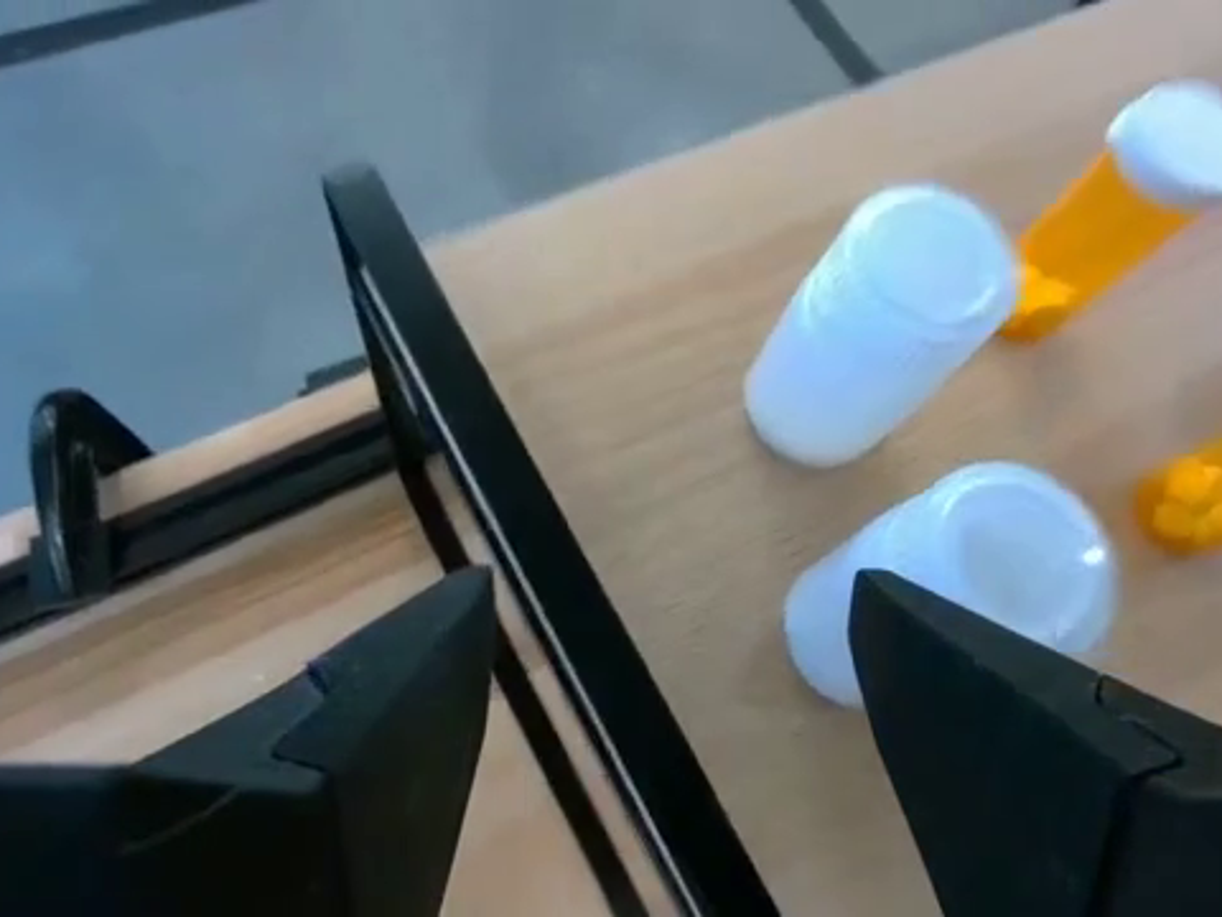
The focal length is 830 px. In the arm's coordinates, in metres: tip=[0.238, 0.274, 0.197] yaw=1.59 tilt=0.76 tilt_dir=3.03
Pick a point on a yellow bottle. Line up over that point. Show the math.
Yellow bottle: at (1182, 161)
Where the gripper would land: (627, 683)
Gap right in the picture ≈ 0.100 m
Gap up in the picture ≈ 0.090 m
Picture right, in the arm's axes = (cos(yaw), sin(yaw)) = (cos(1.59), sin(1.59)) = (-0.019, 1.000)
Picture up, in the arm's axes = (-sin(yaw), cos(yaw)) = (-1.000, -0.019)
Move = gap right * picture right + gap up * picture up = 0.100 * (-0.019, 1.000) + 0.090 * (-1.000, -0.019) = (-0.092, 0.098) m
Goal = tip + move = (0.238, 0.274) + (-0.092, 0.098) = (0.146, 0.372) m
Distance to move = sqrt((-0.092)^2 + 0.098^2) = 0.134 m
Already lined up (within 0.02 m)? 0.134 >= 0.02, so no
